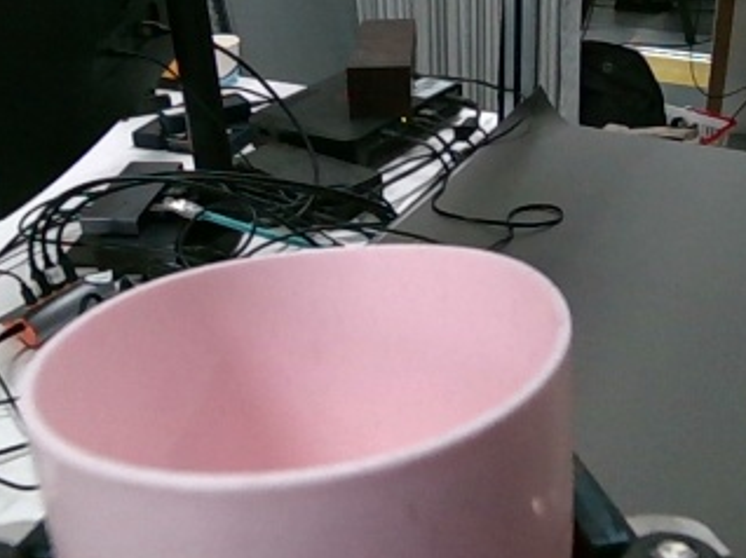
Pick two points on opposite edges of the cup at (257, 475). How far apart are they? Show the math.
Real size ≈ 5.9 cm
Opposite edges: (38, 475), (571, 475)
Apparent size = 571 - 38 = 533 px
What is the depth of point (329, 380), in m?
0.146
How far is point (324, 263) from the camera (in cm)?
14.8
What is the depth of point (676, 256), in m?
0.915
